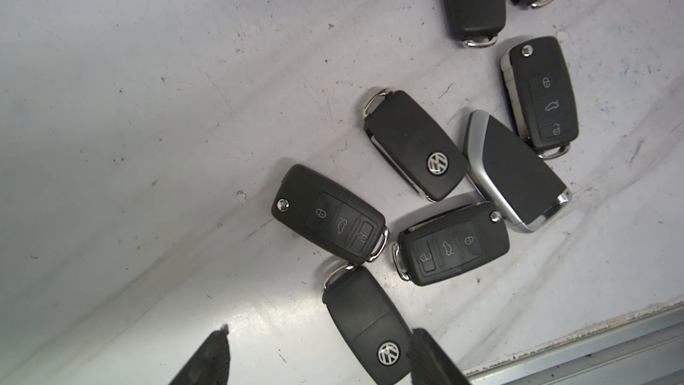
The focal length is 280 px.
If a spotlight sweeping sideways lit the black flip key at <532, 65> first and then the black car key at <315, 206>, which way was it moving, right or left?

left

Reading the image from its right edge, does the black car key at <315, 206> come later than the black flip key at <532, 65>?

yes

